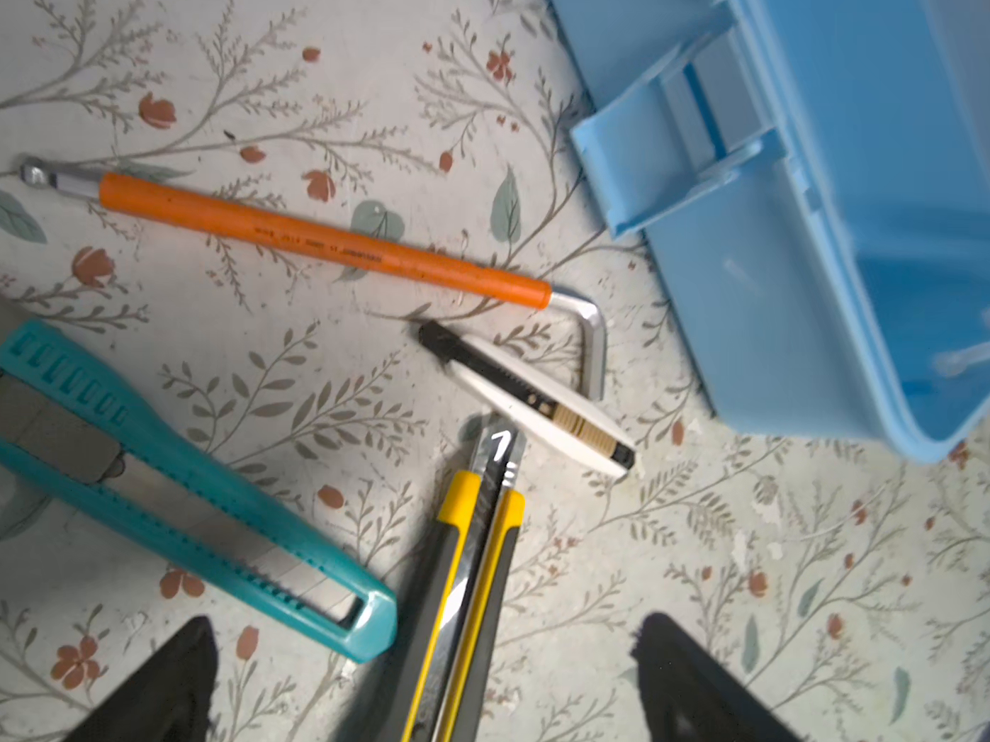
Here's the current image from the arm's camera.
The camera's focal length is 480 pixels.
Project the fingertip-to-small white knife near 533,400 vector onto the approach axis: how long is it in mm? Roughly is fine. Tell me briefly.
Roughly 100 millimetres ahead of the tips.
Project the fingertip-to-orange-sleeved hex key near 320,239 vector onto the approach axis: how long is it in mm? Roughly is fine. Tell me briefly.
Roughly 103 millimetres ahead of the tips.
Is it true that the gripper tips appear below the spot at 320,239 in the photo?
Yes.
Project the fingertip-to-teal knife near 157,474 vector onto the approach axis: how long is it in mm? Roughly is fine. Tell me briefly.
Roughly 53 millimetres ahead of the tips.
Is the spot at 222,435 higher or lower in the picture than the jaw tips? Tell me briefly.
In the picture, the spot at 222,435 appears higher than the jaw tips.
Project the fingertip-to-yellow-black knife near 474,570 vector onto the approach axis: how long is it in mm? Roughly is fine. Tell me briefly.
Roughly 61 millimetres ahead of the tips.
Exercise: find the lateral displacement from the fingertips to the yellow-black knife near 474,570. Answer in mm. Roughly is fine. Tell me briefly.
It's 18 millimetres to the right.
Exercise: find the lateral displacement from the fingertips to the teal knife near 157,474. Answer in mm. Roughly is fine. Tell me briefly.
Roughly 78 millimetres to the left.
